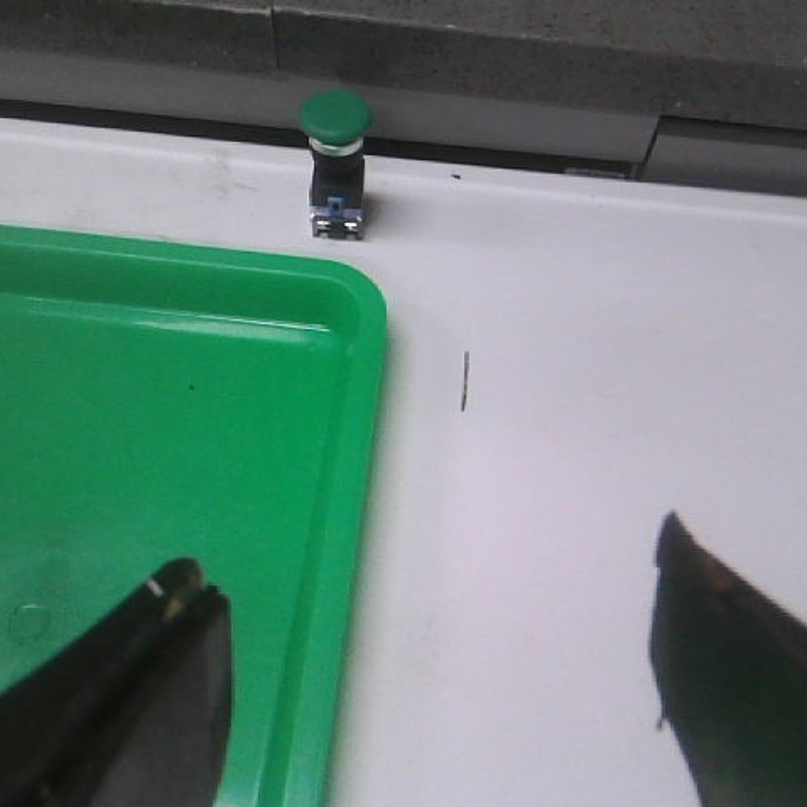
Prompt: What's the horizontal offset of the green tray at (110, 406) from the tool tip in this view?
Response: left: 15.5 cm

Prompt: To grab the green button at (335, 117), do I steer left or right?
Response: left

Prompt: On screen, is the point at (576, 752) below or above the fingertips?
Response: below

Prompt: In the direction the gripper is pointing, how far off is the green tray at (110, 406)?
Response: about 27.9 cm

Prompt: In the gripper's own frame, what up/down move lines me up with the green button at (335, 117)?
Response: up: 4.9 cm

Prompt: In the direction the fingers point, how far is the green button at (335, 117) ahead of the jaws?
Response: about 35.7 cm

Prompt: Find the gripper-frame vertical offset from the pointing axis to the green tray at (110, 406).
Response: down: 8.1 cm

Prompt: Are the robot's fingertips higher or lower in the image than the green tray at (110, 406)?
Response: lower

